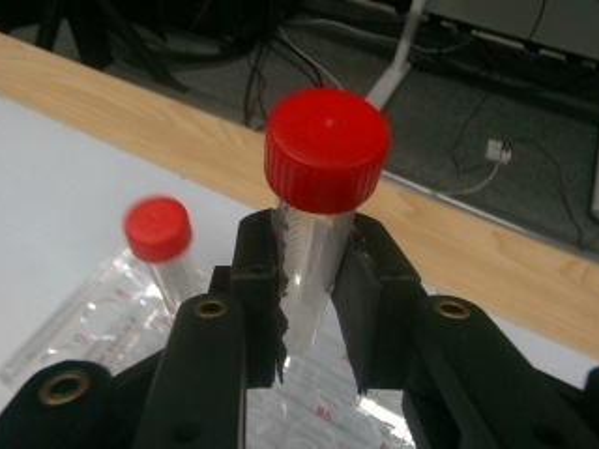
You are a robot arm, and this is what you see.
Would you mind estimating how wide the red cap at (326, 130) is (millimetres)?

17

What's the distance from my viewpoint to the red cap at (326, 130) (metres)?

0.058

